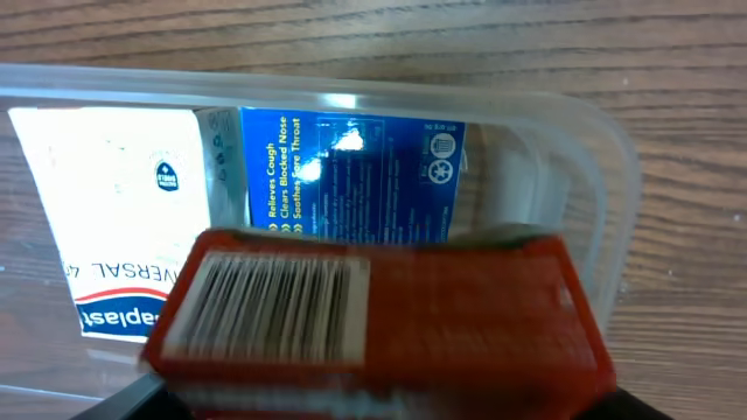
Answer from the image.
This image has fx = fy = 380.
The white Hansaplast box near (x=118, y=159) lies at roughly 14.2 cm from the camera.
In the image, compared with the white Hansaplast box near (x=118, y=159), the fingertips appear lower.
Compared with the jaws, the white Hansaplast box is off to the left.
